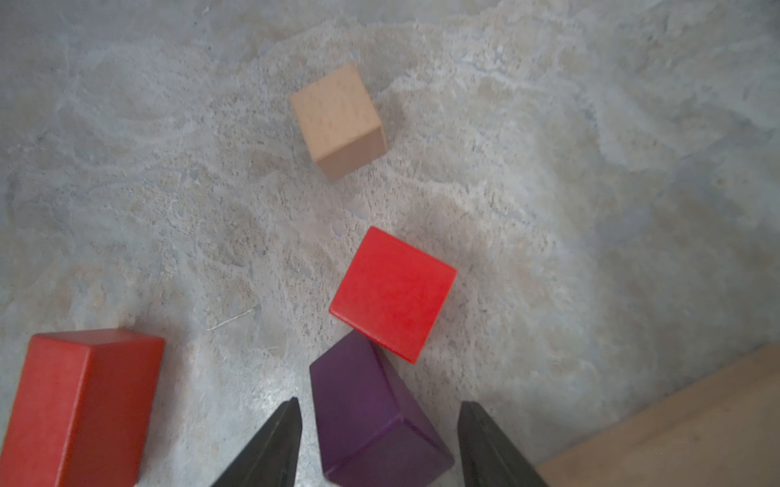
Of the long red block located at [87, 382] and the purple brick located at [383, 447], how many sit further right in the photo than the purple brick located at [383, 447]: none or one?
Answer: None.
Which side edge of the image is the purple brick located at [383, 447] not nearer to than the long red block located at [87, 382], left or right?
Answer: Left.
